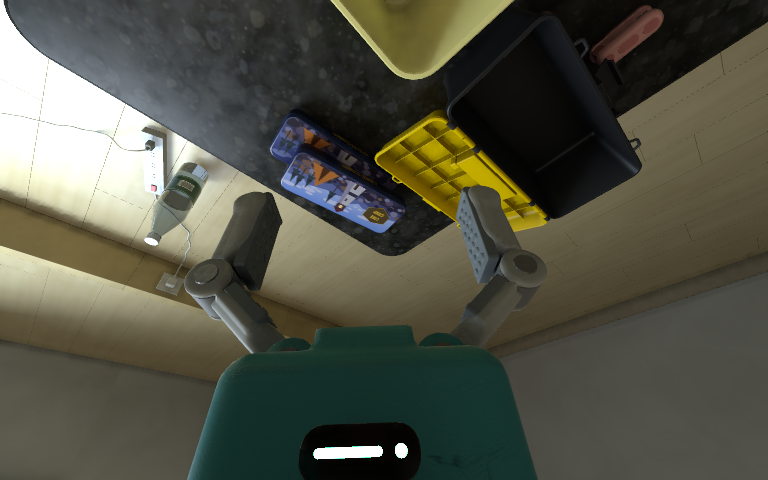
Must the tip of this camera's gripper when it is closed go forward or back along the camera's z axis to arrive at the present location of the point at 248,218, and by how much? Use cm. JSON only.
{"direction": "back", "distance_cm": 1.7}

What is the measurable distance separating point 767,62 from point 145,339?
8.679 feet

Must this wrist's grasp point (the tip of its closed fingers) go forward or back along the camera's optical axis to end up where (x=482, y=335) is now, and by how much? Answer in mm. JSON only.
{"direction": "back", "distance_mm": 41}

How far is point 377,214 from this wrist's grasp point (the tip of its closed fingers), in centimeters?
42.9

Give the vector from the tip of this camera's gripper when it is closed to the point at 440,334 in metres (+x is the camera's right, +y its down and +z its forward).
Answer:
(0.020, 0.037, -0.045)

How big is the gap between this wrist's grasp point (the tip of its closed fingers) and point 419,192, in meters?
0.408

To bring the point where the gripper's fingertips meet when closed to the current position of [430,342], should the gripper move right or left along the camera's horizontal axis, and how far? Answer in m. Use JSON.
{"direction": "right", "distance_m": 0.017}

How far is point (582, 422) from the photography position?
66.80 inches

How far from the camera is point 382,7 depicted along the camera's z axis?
0.352 m

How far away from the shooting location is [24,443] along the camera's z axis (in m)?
1.458

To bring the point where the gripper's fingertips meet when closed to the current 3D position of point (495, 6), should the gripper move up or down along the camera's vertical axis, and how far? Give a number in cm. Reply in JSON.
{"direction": "up", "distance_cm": 18.6}

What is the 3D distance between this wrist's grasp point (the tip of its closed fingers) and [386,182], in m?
0.421

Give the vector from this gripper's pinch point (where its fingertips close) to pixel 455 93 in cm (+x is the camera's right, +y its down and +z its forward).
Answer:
(8.9, -15.6, 23.5)

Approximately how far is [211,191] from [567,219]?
1407 millimetres

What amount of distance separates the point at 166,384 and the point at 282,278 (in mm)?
1219

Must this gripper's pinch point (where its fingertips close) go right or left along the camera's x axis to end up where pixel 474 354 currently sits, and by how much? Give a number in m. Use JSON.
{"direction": "right", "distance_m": 0.024}

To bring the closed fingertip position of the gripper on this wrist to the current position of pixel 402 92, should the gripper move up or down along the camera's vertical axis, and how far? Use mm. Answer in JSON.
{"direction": "up", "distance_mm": 202}

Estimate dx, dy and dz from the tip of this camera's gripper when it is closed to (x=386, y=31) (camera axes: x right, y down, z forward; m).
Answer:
(0.009, -0.204, 0.201)

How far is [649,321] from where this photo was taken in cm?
168.6

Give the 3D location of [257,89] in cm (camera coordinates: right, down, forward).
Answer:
(-18.2, -21.6, 43.8)
